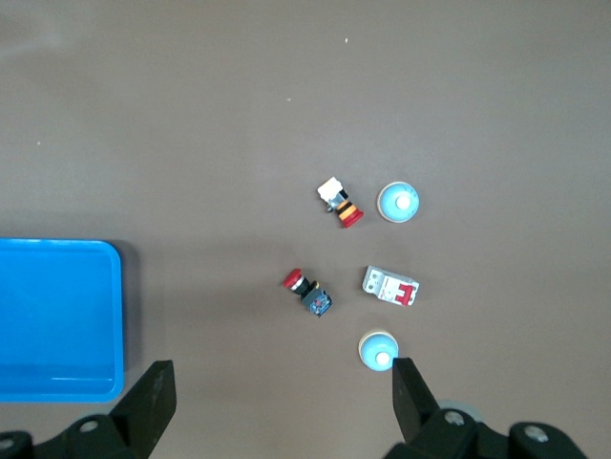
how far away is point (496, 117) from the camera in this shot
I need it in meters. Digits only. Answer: 0.579
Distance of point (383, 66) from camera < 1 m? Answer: yes
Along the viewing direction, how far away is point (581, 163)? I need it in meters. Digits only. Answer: 0.585
